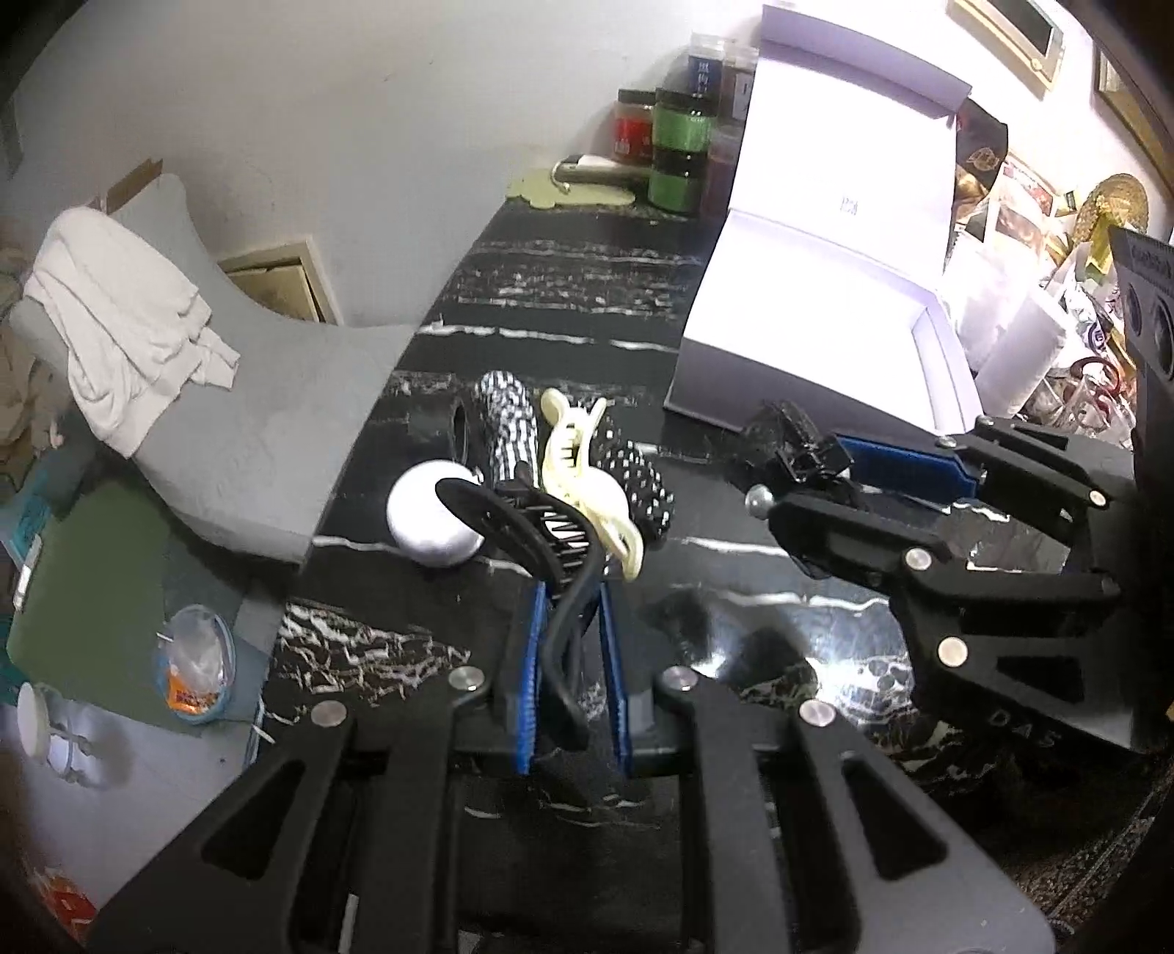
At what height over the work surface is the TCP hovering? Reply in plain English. The drop is 8.5 cm.
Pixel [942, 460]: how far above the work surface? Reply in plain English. It's 12.5 cm up.
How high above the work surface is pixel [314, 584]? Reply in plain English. It's 0.0 cm up.
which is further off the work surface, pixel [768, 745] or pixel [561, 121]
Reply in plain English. Pixel [768, 745] is higher.
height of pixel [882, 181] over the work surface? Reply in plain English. It's 13.2 cm up.
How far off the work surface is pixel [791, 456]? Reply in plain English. It's 10.7 cm up.
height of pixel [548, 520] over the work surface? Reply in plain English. Its height is 8.9 cm.
